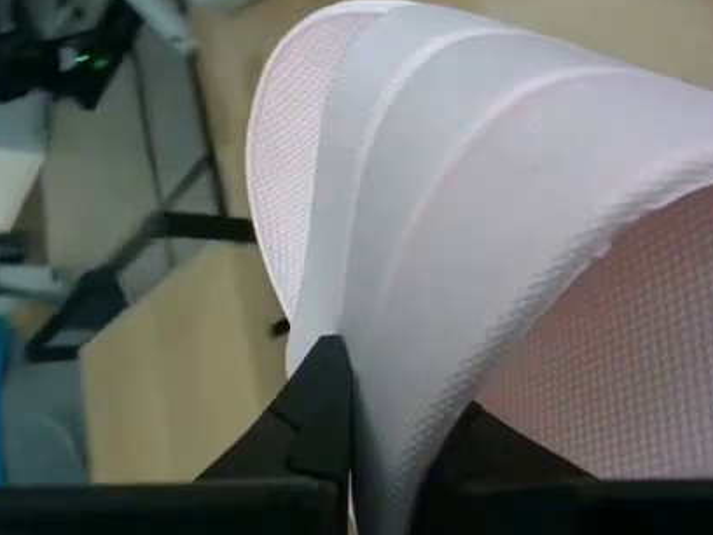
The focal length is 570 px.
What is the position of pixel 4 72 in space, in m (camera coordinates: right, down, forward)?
(-0.430, -0.238, 0.657)

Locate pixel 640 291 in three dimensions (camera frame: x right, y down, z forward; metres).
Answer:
(0.057, 0.005, 0.118)

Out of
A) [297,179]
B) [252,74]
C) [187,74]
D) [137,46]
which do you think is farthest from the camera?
[137,46]

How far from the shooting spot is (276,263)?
0.519 ft

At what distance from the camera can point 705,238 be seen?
4.26 inches

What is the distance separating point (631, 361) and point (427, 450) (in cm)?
7.6

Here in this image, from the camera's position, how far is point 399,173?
101 mm

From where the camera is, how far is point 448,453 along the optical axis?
6.6 cm

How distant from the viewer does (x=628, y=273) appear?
117 millimetres

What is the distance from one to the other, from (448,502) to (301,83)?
0.115 metres

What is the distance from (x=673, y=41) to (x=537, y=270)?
239 millimetres

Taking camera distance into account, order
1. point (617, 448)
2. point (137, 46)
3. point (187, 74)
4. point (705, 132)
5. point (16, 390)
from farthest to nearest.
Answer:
point (16, 390) > point (137, 46) > point (187, 74) > point (617, 448) > point (705, 132)

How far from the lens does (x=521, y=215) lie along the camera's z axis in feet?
0.240

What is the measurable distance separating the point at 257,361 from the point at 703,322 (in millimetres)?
146

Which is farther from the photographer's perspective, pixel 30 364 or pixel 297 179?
pixel 30 364

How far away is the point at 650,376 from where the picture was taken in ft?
0.408

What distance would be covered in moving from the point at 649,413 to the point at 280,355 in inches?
4.72

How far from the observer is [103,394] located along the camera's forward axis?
324 millimetres

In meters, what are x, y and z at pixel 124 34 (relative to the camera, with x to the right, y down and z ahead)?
(-0.290, -0.292, 0.687)

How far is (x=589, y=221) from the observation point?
2.54 inches

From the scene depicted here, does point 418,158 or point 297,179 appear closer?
point 418,158

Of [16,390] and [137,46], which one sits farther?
[16,390]

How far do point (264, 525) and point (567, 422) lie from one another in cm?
11.3
